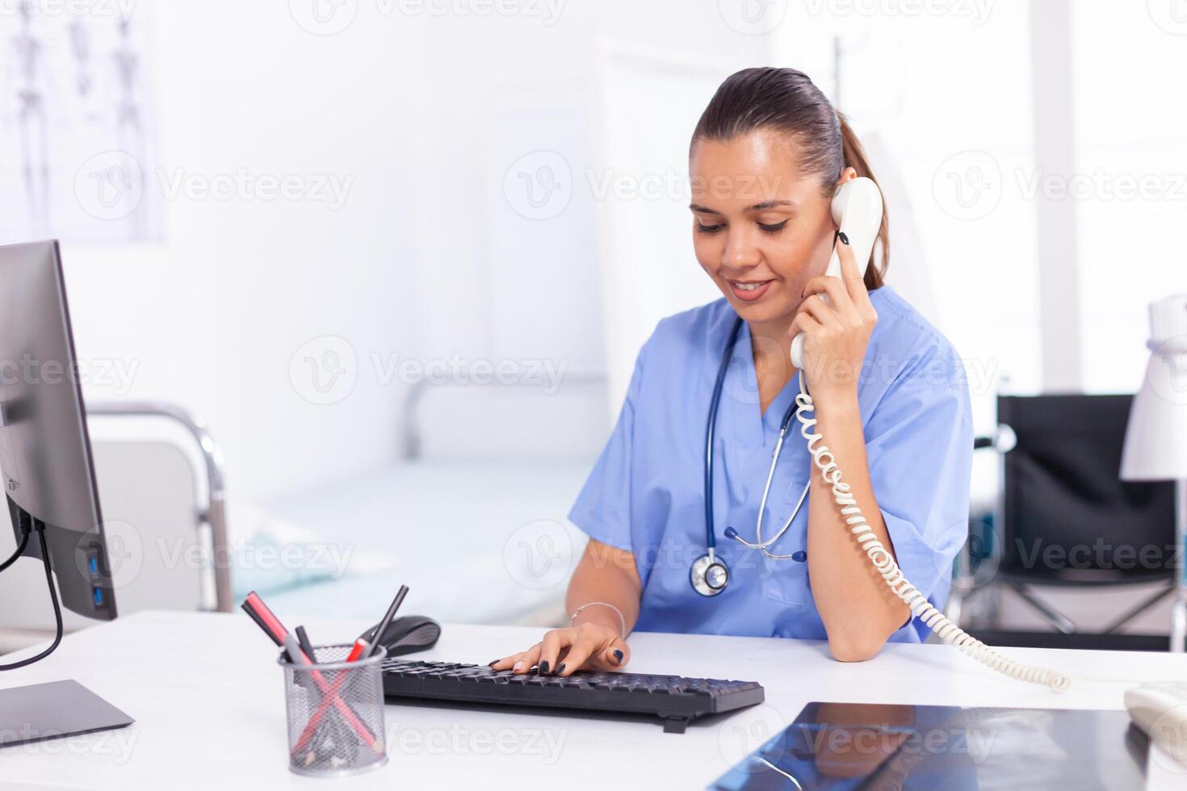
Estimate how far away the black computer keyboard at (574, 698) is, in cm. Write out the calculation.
Edges: (383, 676), (757, 705)
Physical span ≈ 35.3 cm
Span in pixels = √((757 - 383)² + (705 - 676)²) = 375 px
Focal length ≈ 1160 px
Depth = focal length · physical span / span in pixels = 1160 · 35.3 / 375 = 109.2 cm
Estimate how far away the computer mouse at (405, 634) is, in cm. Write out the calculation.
Edges: (360, 638), (437, 622)
Physical span ≈ 9.2 cm
Span in pixels = √((437 - 360)² + (638 - 622)²) = 79 px
Depth = focal length · physical span / span in pixels = 1160 · 9.2 / 79 = 135.1 cm
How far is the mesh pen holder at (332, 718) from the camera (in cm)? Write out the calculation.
Edges: (333, 644), (332, 776)
Physical span ≈ 10.9 cm
Span in pixels = √((333 - 332)² + (776 - 644)²) = 132 px
Depth = focal length · physical span / span in pixels = 1160 · 10.9 / 132 = 95.8 cm
